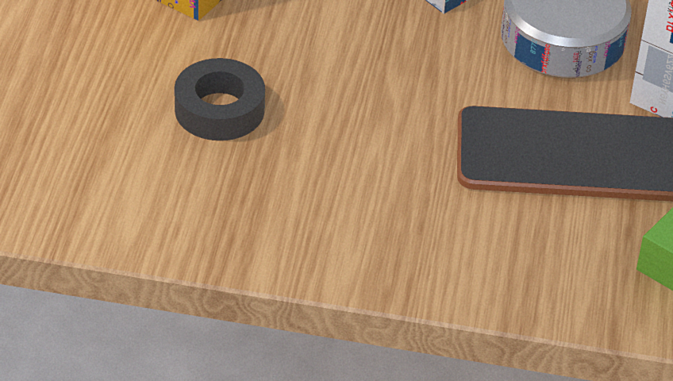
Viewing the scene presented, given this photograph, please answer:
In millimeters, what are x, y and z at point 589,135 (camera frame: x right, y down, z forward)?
(162, -35, 1388)

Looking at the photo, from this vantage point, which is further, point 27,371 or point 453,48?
point 27,371

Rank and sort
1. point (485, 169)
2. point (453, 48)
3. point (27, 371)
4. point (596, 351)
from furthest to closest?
point (27, 371)
point (453, 48)
point (485, 169)
point (596, 351)

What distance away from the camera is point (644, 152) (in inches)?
54.28

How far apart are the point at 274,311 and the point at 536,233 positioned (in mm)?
171

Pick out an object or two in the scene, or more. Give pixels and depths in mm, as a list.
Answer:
- can [566, 35]: 1416 mm

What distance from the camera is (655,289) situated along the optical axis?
1.305 metres

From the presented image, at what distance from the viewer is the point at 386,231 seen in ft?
4.366

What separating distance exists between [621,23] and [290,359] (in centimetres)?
104.2

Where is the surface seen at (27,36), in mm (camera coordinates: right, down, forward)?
(-207, -103, 1446)

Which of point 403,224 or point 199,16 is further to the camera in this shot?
point 199,16

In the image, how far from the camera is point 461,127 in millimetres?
1388

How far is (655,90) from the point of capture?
1403 mm

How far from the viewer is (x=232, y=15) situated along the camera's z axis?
1.470m

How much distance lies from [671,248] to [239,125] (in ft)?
0.942

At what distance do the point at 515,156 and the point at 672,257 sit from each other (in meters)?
0.135

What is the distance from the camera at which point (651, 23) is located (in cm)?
137.1

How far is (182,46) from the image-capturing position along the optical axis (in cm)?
144.5
